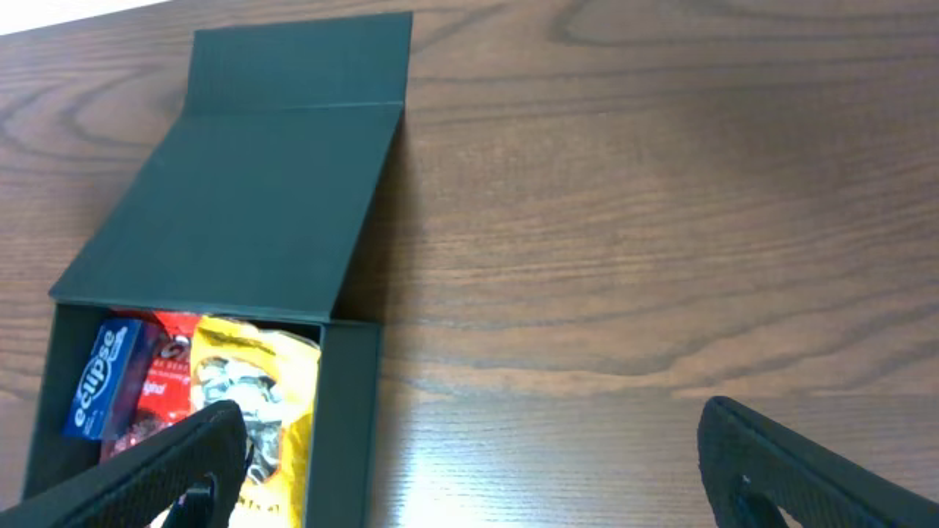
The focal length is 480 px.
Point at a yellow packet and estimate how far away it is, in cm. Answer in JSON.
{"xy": [256, 365], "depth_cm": 28.3}
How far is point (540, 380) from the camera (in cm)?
31.1
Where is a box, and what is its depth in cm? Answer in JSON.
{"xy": [226, 236], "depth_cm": 30.9}
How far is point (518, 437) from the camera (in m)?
0.309
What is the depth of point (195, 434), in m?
0.079
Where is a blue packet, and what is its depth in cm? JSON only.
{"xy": [128, 336], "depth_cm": 31.6}
